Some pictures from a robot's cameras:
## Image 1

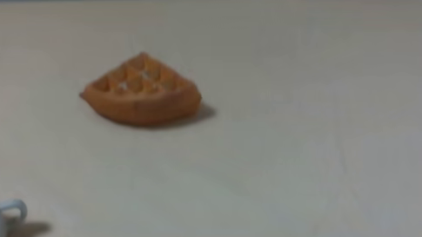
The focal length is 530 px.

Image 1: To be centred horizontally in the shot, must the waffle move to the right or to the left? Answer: Right
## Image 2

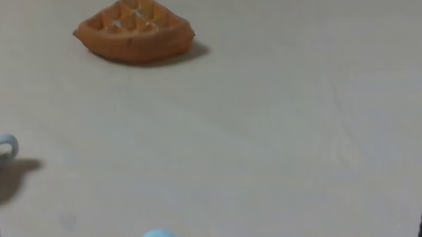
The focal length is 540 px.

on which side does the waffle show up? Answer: Left
